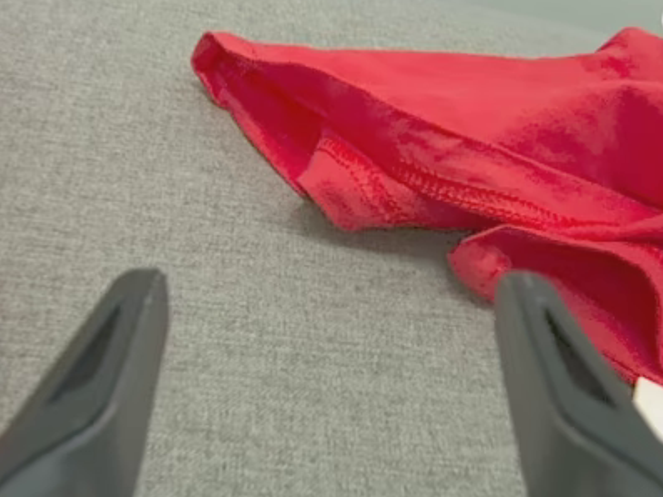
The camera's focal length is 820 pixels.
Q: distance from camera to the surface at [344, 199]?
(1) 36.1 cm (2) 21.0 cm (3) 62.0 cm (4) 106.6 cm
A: 2
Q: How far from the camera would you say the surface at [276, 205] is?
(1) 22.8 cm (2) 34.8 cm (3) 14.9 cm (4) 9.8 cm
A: 1
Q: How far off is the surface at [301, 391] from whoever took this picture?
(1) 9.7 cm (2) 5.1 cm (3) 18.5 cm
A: 3
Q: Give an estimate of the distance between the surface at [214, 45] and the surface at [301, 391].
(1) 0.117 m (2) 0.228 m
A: 1
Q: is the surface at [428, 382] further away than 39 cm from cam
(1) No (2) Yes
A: 1
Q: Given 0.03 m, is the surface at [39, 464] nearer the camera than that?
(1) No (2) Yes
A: 1
